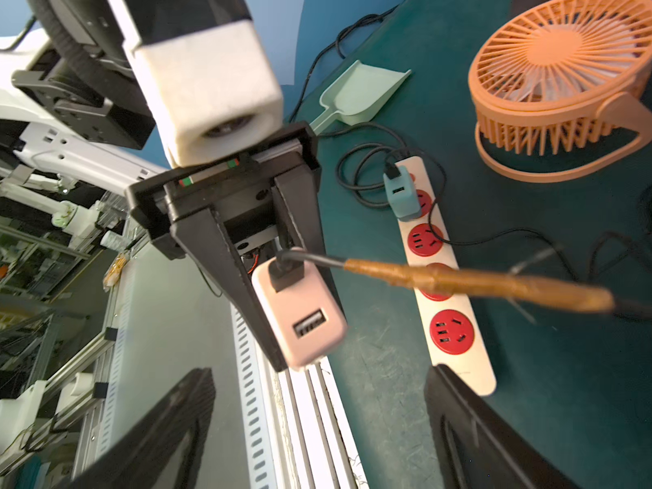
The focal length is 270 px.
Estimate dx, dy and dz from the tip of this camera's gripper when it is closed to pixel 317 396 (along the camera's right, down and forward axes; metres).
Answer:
(-0.011, 0.124, 0.241)

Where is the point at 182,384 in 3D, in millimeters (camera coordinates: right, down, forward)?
(-42, 38, 80)

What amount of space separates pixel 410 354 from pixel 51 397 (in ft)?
3.006

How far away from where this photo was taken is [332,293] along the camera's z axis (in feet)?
0.442

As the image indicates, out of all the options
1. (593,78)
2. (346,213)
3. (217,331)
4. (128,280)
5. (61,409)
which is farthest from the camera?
(128,280)

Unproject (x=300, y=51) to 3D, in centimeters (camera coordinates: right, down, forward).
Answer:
(-5.8, -41.0, 60.4)

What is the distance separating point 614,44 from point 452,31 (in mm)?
298

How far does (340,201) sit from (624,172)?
308 mm

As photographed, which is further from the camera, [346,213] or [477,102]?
[346,213]

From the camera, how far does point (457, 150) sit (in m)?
0.368

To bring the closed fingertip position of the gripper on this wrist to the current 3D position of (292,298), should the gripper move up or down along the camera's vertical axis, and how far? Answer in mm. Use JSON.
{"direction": "up", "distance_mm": 26}

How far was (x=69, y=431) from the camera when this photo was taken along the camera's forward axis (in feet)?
1.994

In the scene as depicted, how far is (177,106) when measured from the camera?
6.3cm

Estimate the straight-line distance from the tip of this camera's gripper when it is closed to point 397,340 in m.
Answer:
0.239

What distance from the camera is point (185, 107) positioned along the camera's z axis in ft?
0.209

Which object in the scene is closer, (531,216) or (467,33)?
(531,216)

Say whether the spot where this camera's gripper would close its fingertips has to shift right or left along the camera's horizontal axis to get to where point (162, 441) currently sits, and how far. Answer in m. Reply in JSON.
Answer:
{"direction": "left", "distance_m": 0.038}

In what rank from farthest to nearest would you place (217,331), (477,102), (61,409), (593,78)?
(61,409), (217,331), (477,102), (593,78)

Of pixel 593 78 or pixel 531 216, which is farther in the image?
pixel 531 216

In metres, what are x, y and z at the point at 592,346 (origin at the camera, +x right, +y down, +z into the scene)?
(0.214, 0.076, 0.237)

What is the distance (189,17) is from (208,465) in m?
0.480

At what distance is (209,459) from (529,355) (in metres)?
0.409

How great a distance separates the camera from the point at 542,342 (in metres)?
0.253

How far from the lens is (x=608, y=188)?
26.9 centimetres

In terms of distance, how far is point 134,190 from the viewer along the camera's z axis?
0.418 feet

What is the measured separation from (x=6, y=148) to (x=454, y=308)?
53.3cm

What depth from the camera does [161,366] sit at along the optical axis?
20.64 inches
